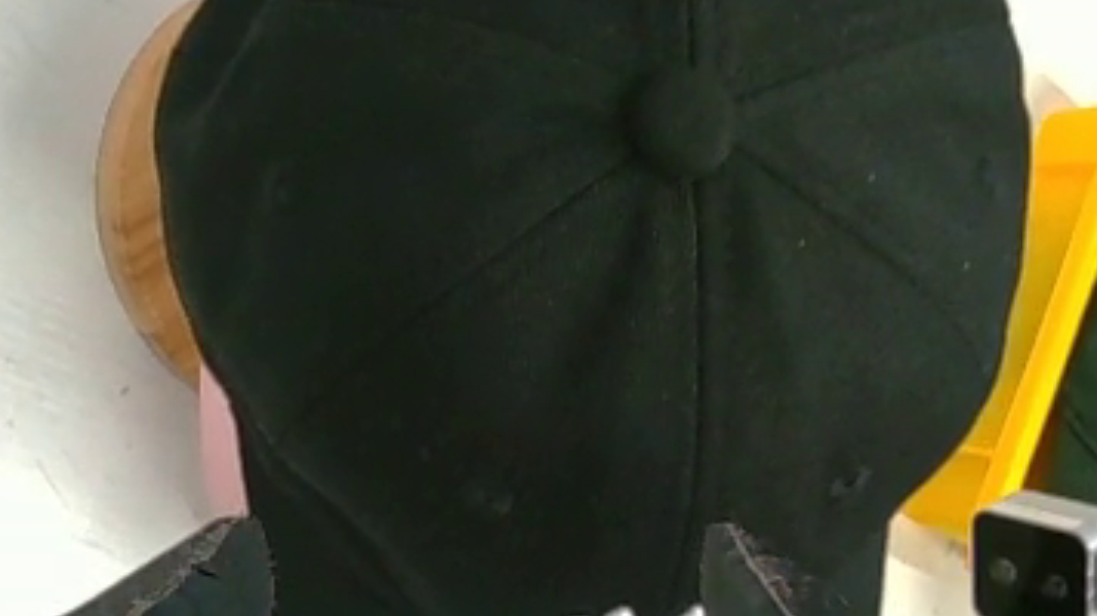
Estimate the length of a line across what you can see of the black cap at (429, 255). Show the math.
Actual size ≈ 16.3 cm
Endpoints: (158, 124), (909, 488)
Size in the image = sqrt((909 - 158)^2 + (488 - 124)^2) = 835 px
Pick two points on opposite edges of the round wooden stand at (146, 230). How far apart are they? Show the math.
Actual size ≈ 9.1 cm
Endpoints: (145, 41), (148, 343)
Size in the image = sqrt((148 - 145)^2 + (343 - 41)^2) = 302 px
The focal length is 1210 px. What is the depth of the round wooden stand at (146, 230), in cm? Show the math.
Depth = focal length * actual size / size in the image = 1210 * 9.1 / 302 = 36.5 cm
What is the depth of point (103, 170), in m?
0.366
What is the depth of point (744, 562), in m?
0.128
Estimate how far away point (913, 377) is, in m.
0.219
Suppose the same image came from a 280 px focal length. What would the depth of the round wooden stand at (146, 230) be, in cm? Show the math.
Depth = focal length * actual size / size in the image = 280 * 9.1 / 302 = 8.4 cm
